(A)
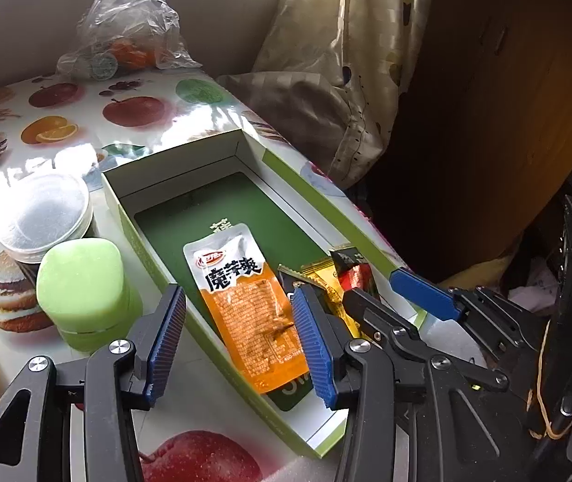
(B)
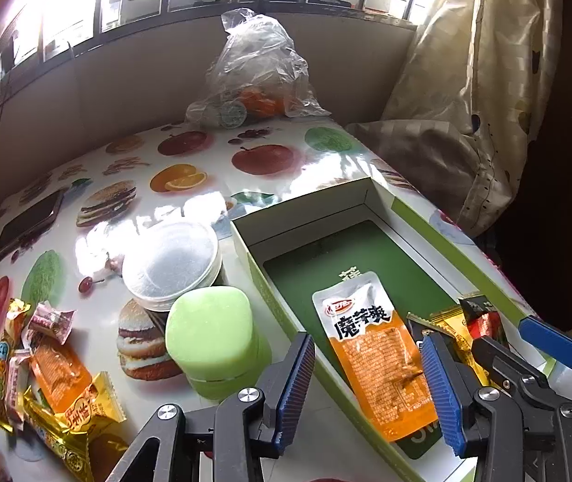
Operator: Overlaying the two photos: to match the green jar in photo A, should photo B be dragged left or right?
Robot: left
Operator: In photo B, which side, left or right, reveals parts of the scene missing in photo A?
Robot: left
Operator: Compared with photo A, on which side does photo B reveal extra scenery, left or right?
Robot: left
